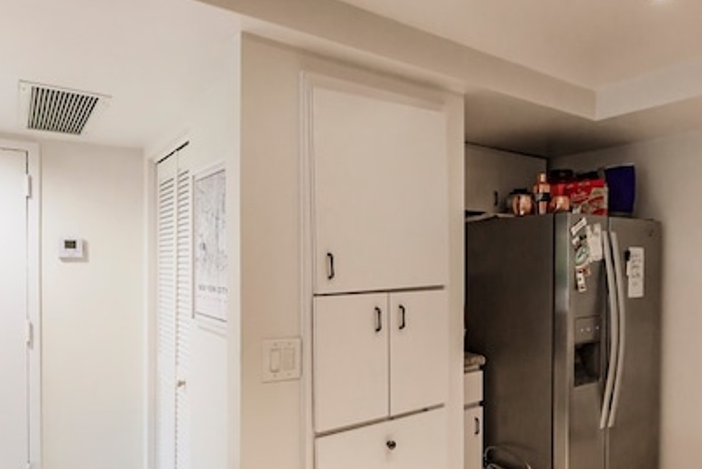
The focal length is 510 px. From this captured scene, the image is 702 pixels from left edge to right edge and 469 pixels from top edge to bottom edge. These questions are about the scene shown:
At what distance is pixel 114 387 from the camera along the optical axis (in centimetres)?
296

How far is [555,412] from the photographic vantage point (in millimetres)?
2286

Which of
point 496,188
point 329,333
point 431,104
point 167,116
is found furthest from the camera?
point 496,188

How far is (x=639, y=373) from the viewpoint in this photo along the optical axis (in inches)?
102

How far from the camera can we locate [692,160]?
2.71 meters

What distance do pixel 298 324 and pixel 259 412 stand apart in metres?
0.30

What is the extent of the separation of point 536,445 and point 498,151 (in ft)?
5.78

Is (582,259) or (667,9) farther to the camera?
(582,259)

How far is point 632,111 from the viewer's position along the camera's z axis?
2374 millimetres

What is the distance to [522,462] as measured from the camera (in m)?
2.42

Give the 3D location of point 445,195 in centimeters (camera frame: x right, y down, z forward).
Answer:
(39, -15, 205)

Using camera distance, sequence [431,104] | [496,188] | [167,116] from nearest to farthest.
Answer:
[431,104] < [167,116] < [496,188]

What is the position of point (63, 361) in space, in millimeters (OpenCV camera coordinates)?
(-1591, 713, 2838)

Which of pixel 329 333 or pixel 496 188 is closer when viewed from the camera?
pixel 329 333

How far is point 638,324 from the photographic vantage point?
2.59 meters

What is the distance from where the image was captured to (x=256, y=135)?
164 cm

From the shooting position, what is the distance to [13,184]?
9.05 feet

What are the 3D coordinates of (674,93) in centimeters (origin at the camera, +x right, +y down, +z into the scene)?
(142, -61, 222)

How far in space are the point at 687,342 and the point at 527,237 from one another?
3.82ft

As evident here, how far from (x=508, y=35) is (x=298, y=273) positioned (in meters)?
1.19

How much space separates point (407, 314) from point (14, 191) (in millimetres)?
2215

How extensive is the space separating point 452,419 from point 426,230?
81cm
